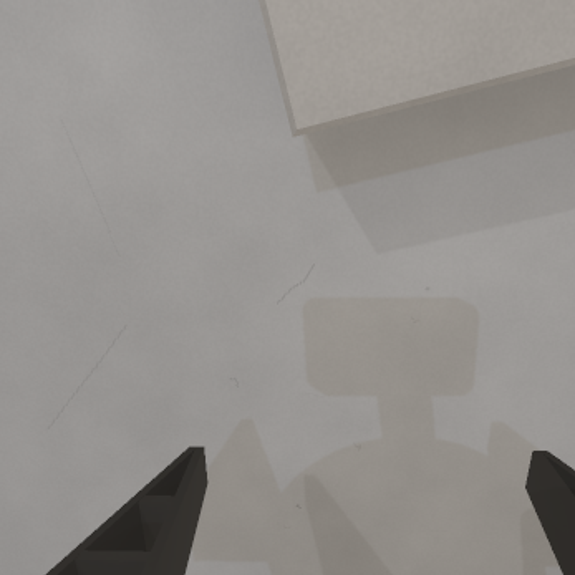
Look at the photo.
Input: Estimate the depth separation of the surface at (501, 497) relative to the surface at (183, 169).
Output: Approximately 29 millimeters.
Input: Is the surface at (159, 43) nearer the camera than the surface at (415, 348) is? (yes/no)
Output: Yes.
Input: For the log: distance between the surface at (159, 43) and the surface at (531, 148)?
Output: Approximately 87 millimeters.
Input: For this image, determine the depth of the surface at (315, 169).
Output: Approximately 123 millimeters.
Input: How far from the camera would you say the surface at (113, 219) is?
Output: Approximately 130 millimeters.
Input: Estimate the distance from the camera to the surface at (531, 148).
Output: Approximately 117 millimeters.
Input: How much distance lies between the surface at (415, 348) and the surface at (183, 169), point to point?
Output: Approximately 76 millimeters.
